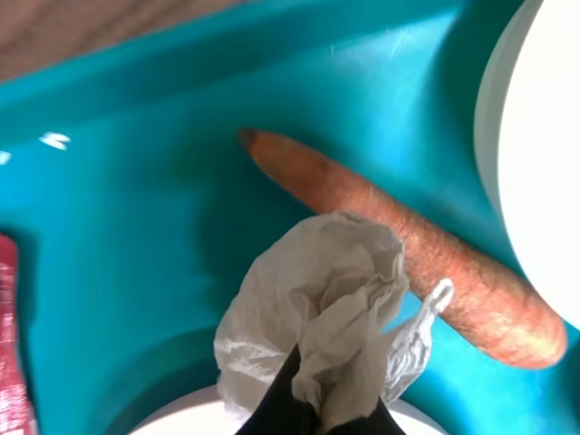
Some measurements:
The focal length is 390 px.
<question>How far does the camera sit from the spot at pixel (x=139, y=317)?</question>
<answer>15.7cm</answer>
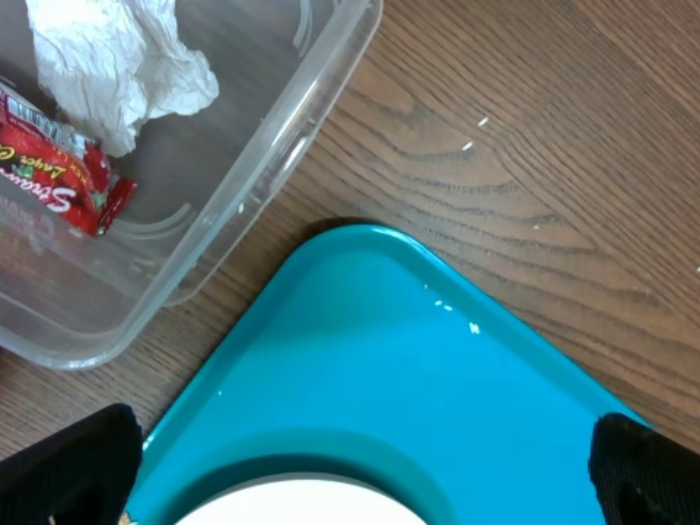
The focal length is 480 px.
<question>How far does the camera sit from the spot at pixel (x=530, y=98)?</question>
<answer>24.5cm</answer>
